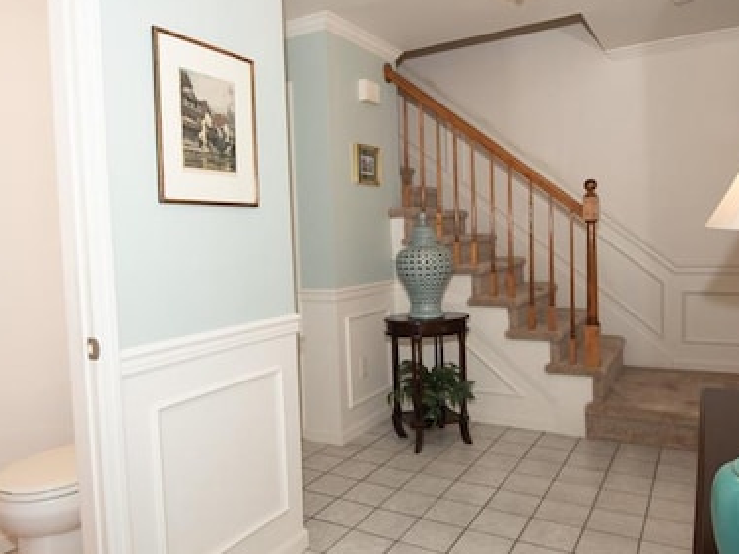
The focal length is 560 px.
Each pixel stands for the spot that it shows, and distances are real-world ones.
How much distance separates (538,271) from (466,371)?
1.26 metres

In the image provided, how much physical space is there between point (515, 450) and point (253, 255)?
78.3 inches

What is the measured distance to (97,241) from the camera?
4.86 ft

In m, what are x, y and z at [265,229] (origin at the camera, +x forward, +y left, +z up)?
(2.07, 0.39, 0.17)

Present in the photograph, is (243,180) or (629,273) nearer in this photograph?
(243,180)

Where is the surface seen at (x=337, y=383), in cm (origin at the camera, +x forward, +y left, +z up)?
(335, 19, -64)

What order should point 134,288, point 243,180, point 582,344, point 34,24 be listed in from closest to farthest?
point 134,288
point 243,180
point 34,24
point 582,344

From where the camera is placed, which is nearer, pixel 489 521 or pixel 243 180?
pixel 243 180

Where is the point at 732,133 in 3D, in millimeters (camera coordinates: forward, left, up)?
(3916, -2489, 986)

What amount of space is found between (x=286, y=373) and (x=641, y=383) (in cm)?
265

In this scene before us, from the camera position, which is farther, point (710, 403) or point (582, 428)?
point (582, 428)

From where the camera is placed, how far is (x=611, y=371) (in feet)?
11.9

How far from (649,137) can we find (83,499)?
418 centimetres

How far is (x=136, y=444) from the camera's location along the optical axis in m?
1.59

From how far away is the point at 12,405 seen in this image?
7.47 feet

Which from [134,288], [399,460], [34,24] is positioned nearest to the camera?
[134,288]

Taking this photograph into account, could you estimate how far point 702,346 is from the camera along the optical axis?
13.3 feet

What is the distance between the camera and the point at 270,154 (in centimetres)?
211

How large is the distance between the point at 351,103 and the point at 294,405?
2045 mm

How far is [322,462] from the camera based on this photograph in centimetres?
309

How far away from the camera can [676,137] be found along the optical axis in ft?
13.3

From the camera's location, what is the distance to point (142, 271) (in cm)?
160

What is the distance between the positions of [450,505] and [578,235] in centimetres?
253
